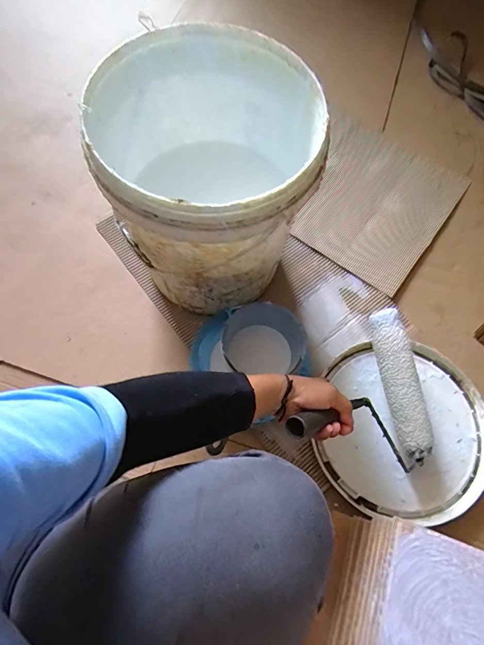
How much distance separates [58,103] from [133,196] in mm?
671

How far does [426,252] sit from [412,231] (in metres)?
0.056

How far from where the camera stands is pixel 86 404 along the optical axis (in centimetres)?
28.9

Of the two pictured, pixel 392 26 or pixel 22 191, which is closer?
pixel 22 191

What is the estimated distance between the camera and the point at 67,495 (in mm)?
244

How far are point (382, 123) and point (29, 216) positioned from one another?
0.851 meters

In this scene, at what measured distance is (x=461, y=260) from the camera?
0.827m

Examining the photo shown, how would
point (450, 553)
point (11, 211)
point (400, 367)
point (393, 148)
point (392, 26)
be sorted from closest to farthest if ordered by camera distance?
point (450, 553)
point (400, 367)
point (11, 211)
point (393, 148)
point (392, 26)

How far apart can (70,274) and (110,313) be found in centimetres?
12.6

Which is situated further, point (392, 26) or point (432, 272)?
point (392, 26)

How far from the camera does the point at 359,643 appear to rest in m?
0.425

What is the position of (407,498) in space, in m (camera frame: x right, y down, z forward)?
(0.275, 0.293, 0.637)

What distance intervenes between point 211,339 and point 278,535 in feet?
1.531

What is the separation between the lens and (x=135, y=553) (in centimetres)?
28.6

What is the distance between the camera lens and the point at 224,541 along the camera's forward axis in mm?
265

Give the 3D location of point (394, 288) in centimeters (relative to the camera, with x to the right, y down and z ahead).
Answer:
(31.3, -7.0, 78.2)

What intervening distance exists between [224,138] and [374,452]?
608mm

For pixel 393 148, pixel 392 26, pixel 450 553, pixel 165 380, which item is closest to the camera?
pixel 165 380

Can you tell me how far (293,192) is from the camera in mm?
452

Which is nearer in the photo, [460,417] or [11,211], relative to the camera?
[460,417]

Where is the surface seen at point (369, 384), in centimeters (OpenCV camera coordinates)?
(23.6, 11.5, 70.7)

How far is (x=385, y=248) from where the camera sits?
2.673 ft

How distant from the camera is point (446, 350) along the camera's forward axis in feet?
2.462
